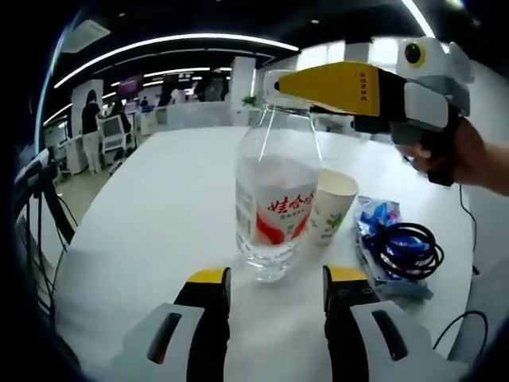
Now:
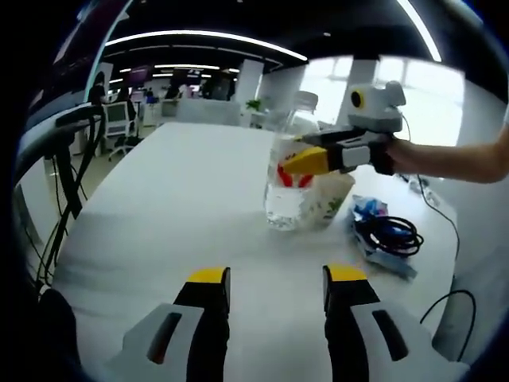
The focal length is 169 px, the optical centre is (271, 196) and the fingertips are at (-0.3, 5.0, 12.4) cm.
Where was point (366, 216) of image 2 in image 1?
[374, 227]
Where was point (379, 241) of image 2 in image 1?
[390, 261]
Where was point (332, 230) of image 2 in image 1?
[334, 250]
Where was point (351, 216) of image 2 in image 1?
[357, 227]
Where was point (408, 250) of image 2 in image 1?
[424, 269]
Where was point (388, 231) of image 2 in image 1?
[401, 244]
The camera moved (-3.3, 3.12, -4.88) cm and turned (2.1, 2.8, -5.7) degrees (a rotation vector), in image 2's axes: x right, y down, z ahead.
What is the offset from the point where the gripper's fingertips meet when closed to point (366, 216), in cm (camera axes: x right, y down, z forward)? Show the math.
Same point in image 1: (374, 227)
Lens distortion: too large to triangulate
Estimated depth: about 26.4 cm
Right of the camera: about 16.8 cm
Down from the camera: about 3.6 cm
Offset = (right, down, depth) - fingertips = (16.8, 3.6, 26.4) - (-0.3, 5.0, 12.4) = (17.1, -1.4, 14.0) cm
Would the fingertips close on that exact spot? no
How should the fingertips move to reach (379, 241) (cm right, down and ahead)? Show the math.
Same point in image 1: (390, 261)
Lens distortion: too large to triangulate
Estimated depth: about 21.2 cm
Right of the camera: about 16.3 cm
Down from the camera: about 6.9 cm
Offset = (right, down, depth) - fingertips = (16.3, 6.9, 21.2) - (-0.3, 5.0, 12.4) = (16.6, 1.9, 8.8) cm
Would the fingertips close on that exact spot? no
